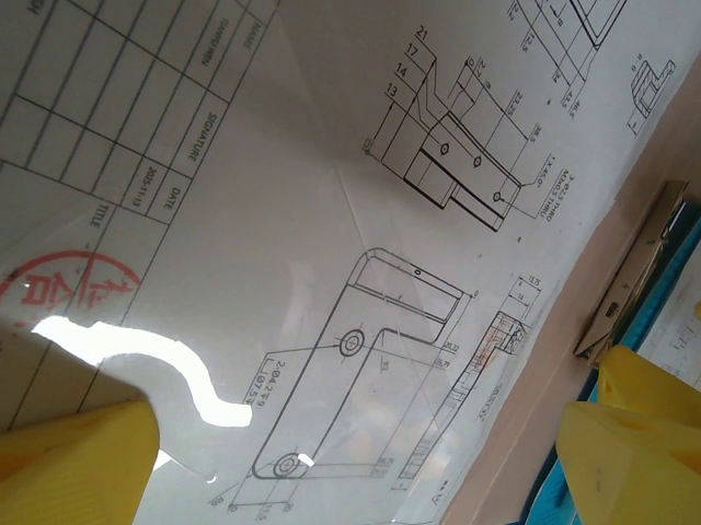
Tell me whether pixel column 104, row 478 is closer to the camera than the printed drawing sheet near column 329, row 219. Yes
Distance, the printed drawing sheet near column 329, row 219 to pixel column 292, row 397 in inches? ~1.9 inches
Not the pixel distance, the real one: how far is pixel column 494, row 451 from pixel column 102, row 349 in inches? ~7.2 inches
